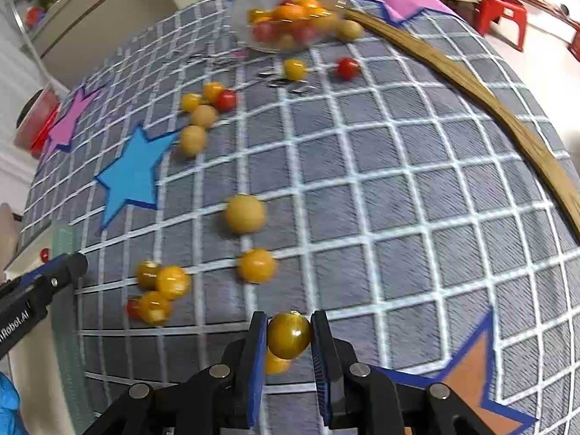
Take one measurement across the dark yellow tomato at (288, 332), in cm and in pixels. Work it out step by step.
Actual size ≈ 2.1 cm
Edges: (288, 311), (288, 360)
Size in pixels = 360 − 311 = 49 px
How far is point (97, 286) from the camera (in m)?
0.208
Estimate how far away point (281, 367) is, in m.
0.150
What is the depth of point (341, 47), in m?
0.208
